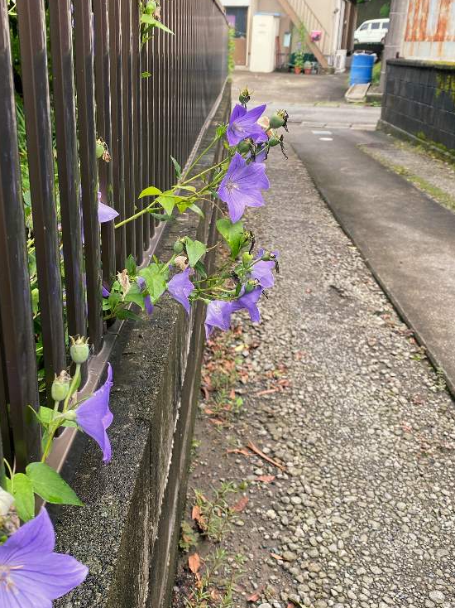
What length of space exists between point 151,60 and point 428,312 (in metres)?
2.52

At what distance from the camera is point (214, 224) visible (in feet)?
13.9

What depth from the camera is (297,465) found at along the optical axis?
2.72m

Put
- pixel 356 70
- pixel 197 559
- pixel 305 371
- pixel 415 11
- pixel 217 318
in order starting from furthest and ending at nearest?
pixel 356 70
pixel 415 11
pixel 305 371
pixel 197 559
pixel 217 318

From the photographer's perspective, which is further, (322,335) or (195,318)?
(322,335)

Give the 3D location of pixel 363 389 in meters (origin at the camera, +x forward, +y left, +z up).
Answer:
(3.31, -0.67, -0.42)

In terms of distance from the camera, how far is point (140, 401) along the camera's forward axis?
5.08ft

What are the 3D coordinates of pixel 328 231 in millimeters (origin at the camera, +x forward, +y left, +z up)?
(6015, -890, 640)

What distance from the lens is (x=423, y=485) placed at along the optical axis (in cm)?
261

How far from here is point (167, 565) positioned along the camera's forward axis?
1835 mm

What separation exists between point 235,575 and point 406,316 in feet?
7.67

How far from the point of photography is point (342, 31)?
34.1 metres

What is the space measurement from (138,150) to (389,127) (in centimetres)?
1176

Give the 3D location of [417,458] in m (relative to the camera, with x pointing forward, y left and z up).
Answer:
(2.78, -0.78, -0.64)

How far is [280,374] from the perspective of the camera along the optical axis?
11.3ft

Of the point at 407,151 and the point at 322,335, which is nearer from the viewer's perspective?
the point at 322,335

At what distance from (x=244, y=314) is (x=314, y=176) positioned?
183 inches

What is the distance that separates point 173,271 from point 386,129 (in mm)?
11850

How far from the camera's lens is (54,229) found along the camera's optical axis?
116 cm

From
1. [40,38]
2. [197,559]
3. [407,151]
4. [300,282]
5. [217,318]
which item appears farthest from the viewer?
[407,151]

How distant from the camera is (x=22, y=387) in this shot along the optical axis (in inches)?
39.6

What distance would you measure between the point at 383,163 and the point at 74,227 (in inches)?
347

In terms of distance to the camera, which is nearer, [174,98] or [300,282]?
[174,98]
